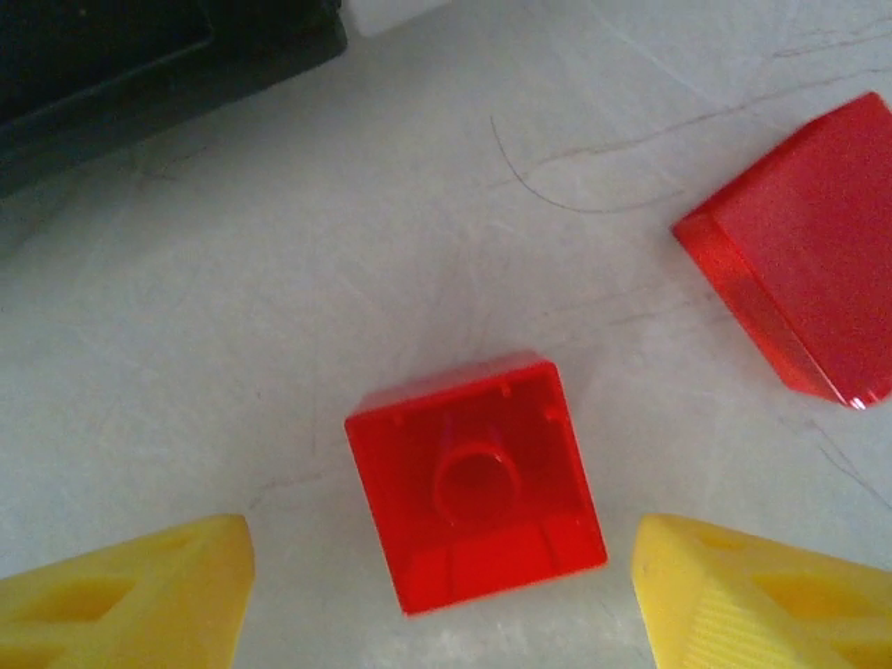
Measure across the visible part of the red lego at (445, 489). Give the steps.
Physical span ≈ 3.3 cm
Endpoints: (371, 510), (579, 454)
Span in the image = √((579 - 371)² + (510 - 454)²) = 215 px
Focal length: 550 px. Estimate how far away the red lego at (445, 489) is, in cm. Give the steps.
Depth = focal length · physical span / span in the image = 550 · 3.3 / 215 = 8.4 cm
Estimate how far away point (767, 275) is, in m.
0.084
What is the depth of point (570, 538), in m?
0.082
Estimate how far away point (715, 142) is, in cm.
9.8
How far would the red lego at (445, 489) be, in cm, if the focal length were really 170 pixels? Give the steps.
Depth = focal length · physical span / span in the image = 170 · 3.3 / 215 = 2.6 cm
